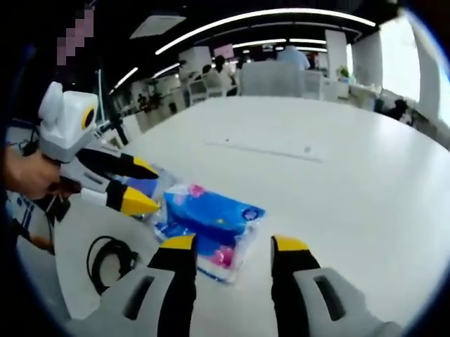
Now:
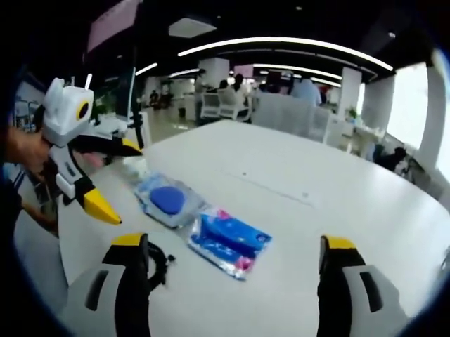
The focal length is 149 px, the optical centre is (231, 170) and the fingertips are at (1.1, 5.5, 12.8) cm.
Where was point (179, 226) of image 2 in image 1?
[142, 215]
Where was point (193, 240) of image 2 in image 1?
[159, 230]
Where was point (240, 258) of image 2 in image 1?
[219, 248]
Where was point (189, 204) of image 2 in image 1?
[161, 187]
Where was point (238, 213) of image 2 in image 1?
[219, 186]
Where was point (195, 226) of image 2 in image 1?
[160, 211]
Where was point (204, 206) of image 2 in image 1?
[174, 184]
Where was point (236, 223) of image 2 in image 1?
[214, 199]
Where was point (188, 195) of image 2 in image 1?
[160, 177]
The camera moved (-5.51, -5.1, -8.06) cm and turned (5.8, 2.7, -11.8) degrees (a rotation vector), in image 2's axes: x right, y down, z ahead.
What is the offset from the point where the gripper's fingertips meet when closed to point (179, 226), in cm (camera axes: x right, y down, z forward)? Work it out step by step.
Same point in image 1: (142, 215)
Lens distortion: too large to triangulate
Depth ~ 27.4 cm
Right of the camera ~ -10.6 cm
Down from the camera ~ 11.2 cm
From the fingertips = (right, down, depth) - fingertips = (-10.6, 11.2, 27.4) - (1.1, 5.5, 12.8) = (-11.7, 5.7, 14.6) cm
Is that point where the fingertips would close? no
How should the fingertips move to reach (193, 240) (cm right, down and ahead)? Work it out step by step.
Same point in image 1: (159, 230)
Lens distortion: too large to triangulate
Depth ~ 24.9 cm
Right of the camera ~ -7.2 cm
Down from the camera ~ 12.9 cm
From the fingertips = (right, down, depth) - fingertips = (-7.2, 12.9, 24.9) - (1.1, 5.5, 12.8) = (-8.3, 7.4, 12.1) cm
Is that point where the fingertips would close? no
